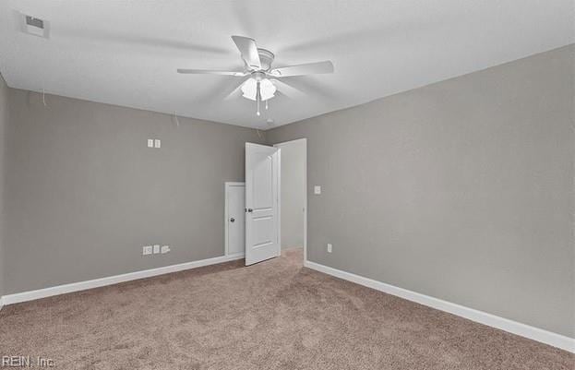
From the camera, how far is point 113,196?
12.2ft

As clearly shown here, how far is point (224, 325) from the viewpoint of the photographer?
8.26 ft

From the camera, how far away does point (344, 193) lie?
388cm

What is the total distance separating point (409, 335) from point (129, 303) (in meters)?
2.87

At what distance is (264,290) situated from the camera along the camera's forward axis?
3.39 m

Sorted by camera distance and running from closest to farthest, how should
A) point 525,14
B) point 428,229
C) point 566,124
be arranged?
point 525,14 < point 566,124 < point 428,229

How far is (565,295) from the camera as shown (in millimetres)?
2152

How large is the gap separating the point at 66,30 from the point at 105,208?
236 centimetres

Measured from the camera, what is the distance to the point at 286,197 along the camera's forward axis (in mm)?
5988

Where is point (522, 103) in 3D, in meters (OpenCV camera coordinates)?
(2.04, -0.70, 2.36)

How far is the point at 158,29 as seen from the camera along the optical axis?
6.41 feet

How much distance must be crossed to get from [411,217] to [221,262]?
311cm

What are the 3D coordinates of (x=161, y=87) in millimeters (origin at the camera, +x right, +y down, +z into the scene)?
(-1405, -1095, 3055)

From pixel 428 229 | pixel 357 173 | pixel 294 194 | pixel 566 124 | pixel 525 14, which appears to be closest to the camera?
pixel 525 14

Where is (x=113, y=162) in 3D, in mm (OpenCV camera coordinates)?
(-2367, -301, 3701)

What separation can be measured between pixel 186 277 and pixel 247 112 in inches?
100

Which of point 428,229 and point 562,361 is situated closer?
point 562,361

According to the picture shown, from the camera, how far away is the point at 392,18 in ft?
6.04

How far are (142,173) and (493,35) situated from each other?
165 inches

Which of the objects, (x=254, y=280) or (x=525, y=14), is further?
(x=254, y=280)

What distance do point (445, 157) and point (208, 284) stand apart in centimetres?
322

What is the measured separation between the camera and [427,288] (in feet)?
9.73
